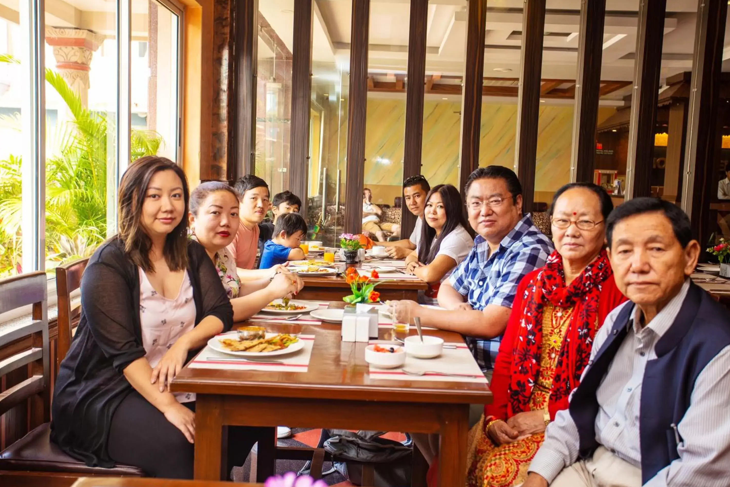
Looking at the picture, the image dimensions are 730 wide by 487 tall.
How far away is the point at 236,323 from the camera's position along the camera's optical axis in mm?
2375

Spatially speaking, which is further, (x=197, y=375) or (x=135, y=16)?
(x=135, y=16)

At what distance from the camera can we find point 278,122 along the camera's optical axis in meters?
6.13

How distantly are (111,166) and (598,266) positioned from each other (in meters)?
3.45

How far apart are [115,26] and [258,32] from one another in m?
1.95

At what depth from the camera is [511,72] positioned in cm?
604

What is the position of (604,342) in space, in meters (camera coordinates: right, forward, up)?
(0.63, 1.64, -0.26)

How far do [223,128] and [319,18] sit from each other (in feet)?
4.65

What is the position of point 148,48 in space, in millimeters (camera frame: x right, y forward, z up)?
(-1663, 4840, 1495)

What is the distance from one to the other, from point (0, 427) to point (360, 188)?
4.08 metres

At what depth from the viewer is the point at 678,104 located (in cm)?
818

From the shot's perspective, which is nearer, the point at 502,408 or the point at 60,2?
the point at 502,408

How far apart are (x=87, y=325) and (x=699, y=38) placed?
19.6ft

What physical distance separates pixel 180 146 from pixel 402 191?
2147mm

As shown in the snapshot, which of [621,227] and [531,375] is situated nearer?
[621,227]

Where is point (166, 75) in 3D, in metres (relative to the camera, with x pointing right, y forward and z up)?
(-1.68, 5.32, 1.42)

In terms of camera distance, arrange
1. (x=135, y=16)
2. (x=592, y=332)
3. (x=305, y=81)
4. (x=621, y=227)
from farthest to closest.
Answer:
(x=305, y=81), (x=135, y=16), (x=592, y=332), (x=621, y=227)

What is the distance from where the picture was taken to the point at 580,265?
2.12 metres

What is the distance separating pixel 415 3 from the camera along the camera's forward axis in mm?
5824

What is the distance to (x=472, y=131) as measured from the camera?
19.4 ft

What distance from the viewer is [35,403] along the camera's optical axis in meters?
2.57

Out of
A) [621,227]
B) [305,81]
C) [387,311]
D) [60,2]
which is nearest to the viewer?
[621,227]

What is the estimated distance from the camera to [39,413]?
2.55 meters
